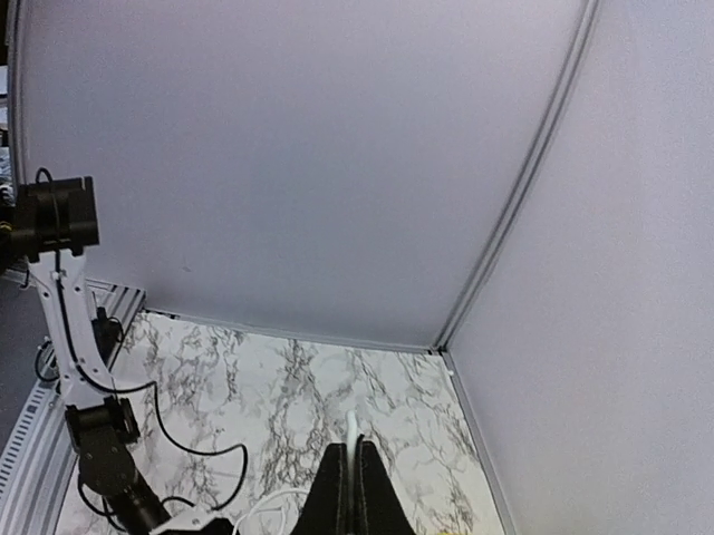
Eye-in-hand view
Check if the point at 667,315 is closer to camera than the point at 193,492.

Yes.

Between the point at 187,303 and the point at 594,455, how far is it?

~83.7 centimeters.

I want the one farther from the camera, the point at 286,198 or the point at 594,455.

The point at 286,198.

Identify whichever of the point at 248,464 and the point at 131,298 lies farther from the camera.

The point at 131,298.

How far back from the lens is the point at 187,303?

~81.6 centimeters.

Distance between the point at 248,464 and the point at 131,298 please

~46.0 centimeters.

